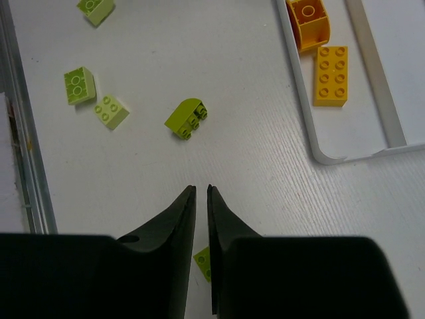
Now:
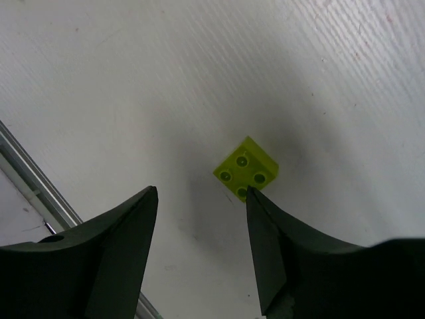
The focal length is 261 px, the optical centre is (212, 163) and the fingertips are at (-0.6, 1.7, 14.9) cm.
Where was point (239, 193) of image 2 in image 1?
[206, 274]
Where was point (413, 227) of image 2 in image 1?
out of view
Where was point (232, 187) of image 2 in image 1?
[203, 269]
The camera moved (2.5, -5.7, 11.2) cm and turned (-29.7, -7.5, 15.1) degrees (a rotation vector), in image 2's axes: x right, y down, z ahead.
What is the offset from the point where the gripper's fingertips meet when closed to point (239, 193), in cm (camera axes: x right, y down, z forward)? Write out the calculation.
Match in image 1: (206, 274)
Lens distortion: small
Without the rotation = (206, 274) rotated by (29.7, 7.5, -15.1) degrees = (250, 128)
Disparity in y = 128 - 193 = -65 px
Pixels from centre = 128 - 163 = -35 px
Depth = (focal length * move down - pixels from centre * move ahead) / disparity = (261 * (-5.7) - (-35) * 11.2) / (-65) = (-1487.7 - (-392)) / (-65) = -1095.7 / (-65) = 16.9 cm
Right of the camera = (x - centre x) * depth / focal length = (239 - 212) * 16.9 / 261 = 1.7 cm
Down from the camera = (y - centre y) * depth / focal length = (193 - 163) * 16.9 / 261 = 1.9 cm
Offset = (right, down, depth) - fingertips = (1.7, 1.9, 16.9) - (-0.6, 1.7, 14.9) = (2.3, 0.2, 2.0) cm
Between the fingers? maybe
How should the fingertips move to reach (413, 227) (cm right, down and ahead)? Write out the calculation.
Match in image 1: out of view, so can't triangulate
Depth: about 17.1 cm
Right of the camera: about 13.4 cm
Down from the camera: about 4.3 cm
Offset = (right, down, depth) - fingertips = (13.4, 4.3, 17.1) - (-0.6, 1.7, 14.9) = (14.0, 2.6, 2.2) cm
Between the fingers? no
